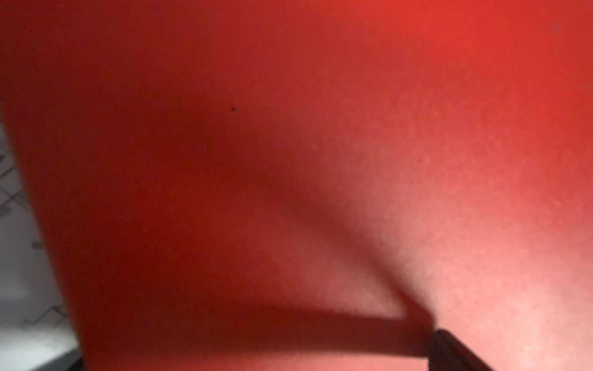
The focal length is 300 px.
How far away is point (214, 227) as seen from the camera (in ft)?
0.232

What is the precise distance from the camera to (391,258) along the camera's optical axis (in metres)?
0.083

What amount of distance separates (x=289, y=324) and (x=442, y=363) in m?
0.045

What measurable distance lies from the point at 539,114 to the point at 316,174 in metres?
0.055

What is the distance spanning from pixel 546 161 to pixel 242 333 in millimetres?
88

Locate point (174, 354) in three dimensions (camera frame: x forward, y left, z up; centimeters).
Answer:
(7.9, 3.2, -4.1)

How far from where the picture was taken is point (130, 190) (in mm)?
65

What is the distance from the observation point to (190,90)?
0.200ft

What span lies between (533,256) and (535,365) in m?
0.042

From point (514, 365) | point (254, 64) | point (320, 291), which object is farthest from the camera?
point (514, 365)

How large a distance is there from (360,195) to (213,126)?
3.8cm

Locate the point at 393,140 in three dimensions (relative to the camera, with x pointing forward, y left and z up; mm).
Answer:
(72, -22, 10)

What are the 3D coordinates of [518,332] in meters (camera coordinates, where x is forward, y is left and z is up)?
(0.101, -0.068, -0.042)

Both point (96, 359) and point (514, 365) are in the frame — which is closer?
point (96, 359)

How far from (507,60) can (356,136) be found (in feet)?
0.121

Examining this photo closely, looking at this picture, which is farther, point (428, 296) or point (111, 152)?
point (428, 296)

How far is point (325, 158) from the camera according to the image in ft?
0.231

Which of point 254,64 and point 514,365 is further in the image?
point 514,365

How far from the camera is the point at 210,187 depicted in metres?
0.068

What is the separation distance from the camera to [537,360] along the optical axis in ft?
0.353

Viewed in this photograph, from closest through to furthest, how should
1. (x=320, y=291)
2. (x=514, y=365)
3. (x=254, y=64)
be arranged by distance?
1. (x=254, y=64)
2. (x=320, y=291)
3. (x=514, y=365)

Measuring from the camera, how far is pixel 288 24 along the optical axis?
0.197ft

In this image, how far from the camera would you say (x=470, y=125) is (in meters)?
0.074
